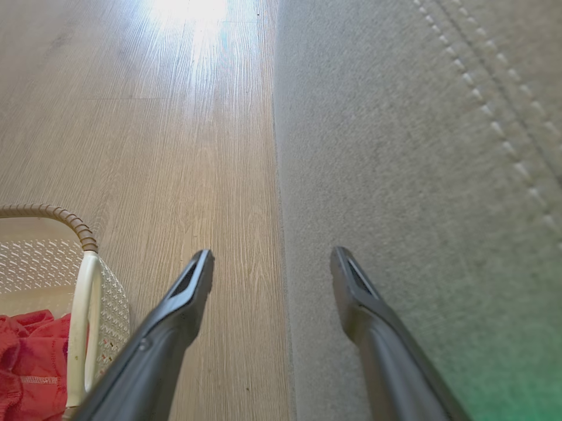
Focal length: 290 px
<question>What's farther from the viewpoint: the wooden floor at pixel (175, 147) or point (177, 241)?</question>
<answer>The wooden floor at pixel (175, 147) is more distant.</answer>
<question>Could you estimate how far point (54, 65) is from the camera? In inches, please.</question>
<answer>It's about 23.9in away.</answer>
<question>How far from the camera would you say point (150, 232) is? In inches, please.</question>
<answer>I'd estimate 16.1in.</answer>
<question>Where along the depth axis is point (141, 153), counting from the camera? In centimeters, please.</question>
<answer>48.1cm, roughly.</answer>
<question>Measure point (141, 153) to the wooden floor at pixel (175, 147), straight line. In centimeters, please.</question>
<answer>Approximately 5.8cm.</answer>
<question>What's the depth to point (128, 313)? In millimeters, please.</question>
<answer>The camera is 340mm from point (128, 313).</answer>
